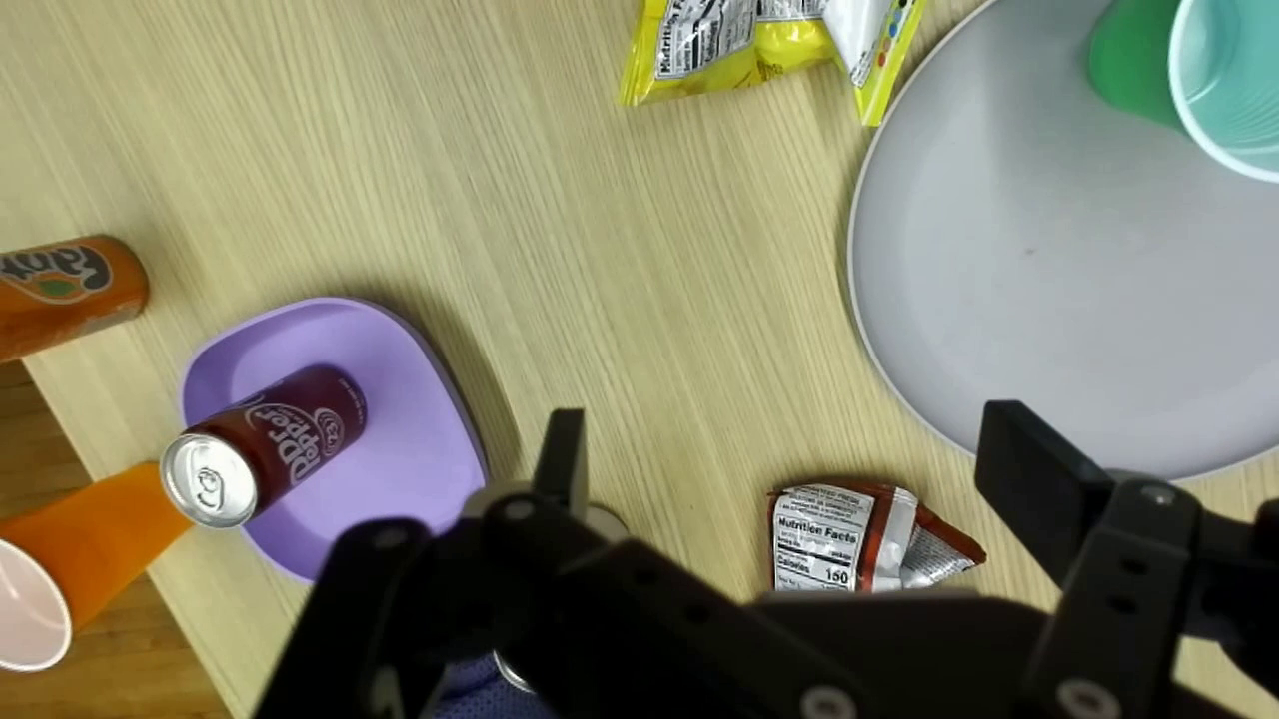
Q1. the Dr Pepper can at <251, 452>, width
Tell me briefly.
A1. roughly 5.3 centimeters

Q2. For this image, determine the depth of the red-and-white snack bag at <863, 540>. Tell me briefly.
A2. It's about 38.4 centimeters away.

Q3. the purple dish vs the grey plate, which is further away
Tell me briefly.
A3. The purple dish is further away.

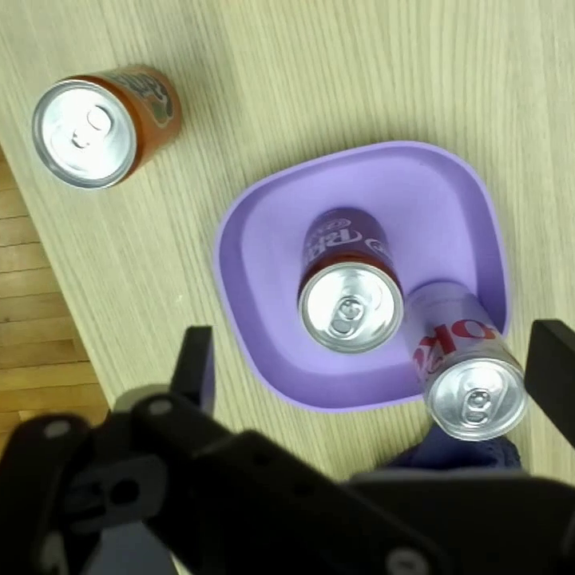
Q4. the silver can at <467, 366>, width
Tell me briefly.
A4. roughly 5.0 centimeters

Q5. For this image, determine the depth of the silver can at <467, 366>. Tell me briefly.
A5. It's about 31.7 centimeters away.

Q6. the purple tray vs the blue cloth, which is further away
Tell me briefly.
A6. The blue cloth is further away.

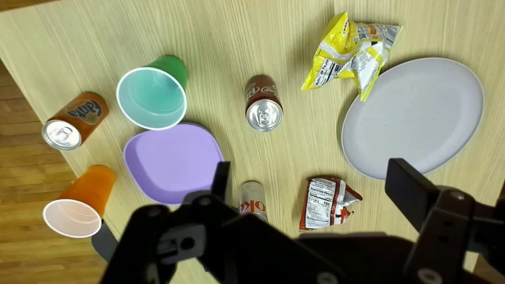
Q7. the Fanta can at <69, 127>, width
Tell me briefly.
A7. roughly 5.4 centimeters

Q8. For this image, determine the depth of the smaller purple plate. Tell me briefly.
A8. It's about 57.5 centimeters away.

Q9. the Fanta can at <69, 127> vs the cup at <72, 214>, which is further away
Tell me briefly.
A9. The cup is further away.

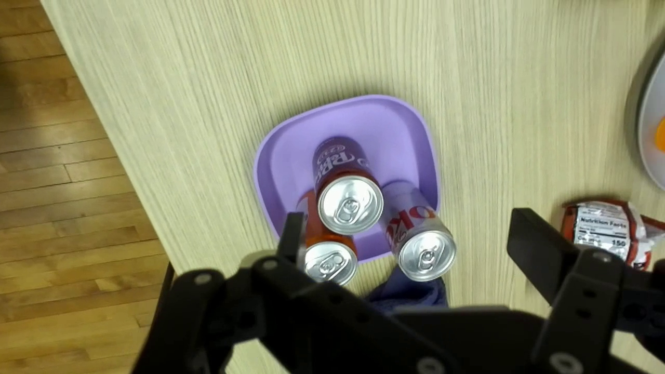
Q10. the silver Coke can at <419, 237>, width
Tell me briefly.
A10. roughly 5.0 centimeters

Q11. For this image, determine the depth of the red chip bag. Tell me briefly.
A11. It's about 43.5 centimeters away.

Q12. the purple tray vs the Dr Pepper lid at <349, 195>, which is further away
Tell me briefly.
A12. The purple tray is further away.

